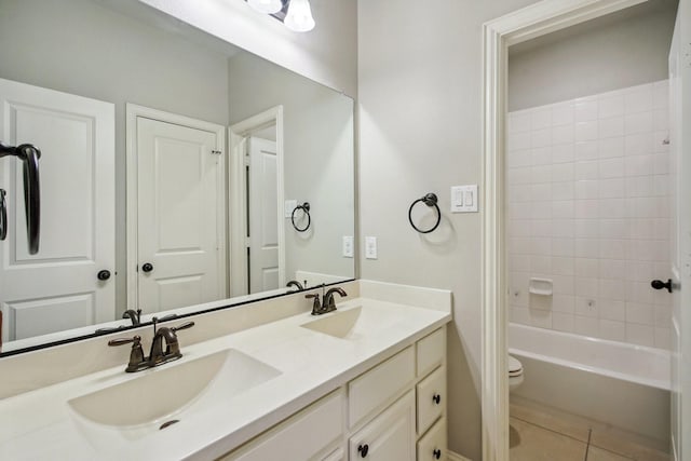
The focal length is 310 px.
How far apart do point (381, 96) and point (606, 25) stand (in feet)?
6.26

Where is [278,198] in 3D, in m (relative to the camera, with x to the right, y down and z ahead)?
(-0.32, -0.15, 1.48)

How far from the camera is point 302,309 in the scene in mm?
1491

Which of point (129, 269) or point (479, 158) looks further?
point (479, 158)

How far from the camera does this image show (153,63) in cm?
106

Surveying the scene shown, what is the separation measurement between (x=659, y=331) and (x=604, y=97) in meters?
1.69

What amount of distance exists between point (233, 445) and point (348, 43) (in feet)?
6.16

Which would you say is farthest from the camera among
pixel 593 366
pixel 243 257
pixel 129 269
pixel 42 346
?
pixel 593 366

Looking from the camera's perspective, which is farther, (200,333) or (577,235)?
(577,235)

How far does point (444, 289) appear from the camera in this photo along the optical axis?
1.49 metres

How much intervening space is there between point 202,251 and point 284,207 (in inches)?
18.0

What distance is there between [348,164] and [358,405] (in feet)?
4.08

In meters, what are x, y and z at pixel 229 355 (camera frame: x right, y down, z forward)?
(-0.39, 0.42, 1.04)

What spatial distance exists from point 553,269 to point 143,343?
2.80 metres

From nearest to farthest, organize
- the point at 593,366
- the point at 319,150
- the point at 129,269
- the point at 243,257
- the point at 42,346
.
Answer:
the point at 42,346
the point at 129,269
the point at 243,257
the point at 319,150
the point at 593,366

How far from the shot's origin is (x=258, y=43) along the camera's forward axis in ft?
4.32

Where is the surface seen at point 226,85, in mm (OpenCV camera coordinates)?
(-472, -572, 1232)

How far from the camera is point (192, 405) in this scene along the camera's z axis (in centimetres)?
92

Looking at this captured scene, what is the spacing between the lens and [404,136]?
161 cm

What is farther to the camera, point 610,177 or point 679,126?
point 610,177

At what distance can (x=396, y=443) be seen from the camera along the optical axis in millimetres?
1095

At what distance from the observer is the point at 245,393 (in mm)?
759

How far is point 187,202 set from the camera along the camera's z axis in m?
1.13
